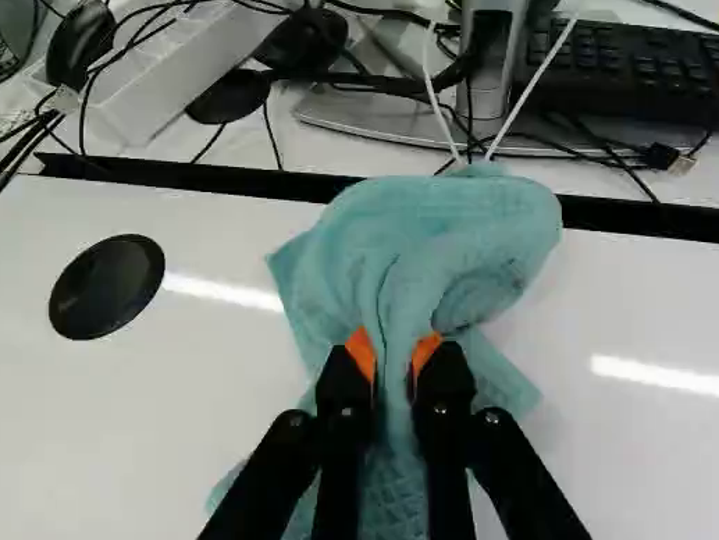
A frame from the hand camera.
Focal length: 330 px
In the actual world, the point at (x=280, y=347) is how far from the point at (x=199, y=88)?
Approximately 29.6 cm
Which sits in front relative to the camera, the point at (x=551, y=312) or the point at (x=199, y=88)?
The point at (x=551, y=312)
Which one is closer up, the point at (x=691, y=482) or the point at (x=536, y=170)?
The point at (x=691, y=482)
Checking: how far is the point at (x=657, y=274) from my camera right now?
Approximately 19.7 cm
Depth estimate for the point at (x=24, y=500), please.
Approximately 20.1 cm
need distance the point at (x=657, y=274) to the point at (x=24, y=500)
Approximately 41.2 cm
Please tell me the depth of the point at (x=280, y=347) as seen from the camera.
Approximately 22.0 cm
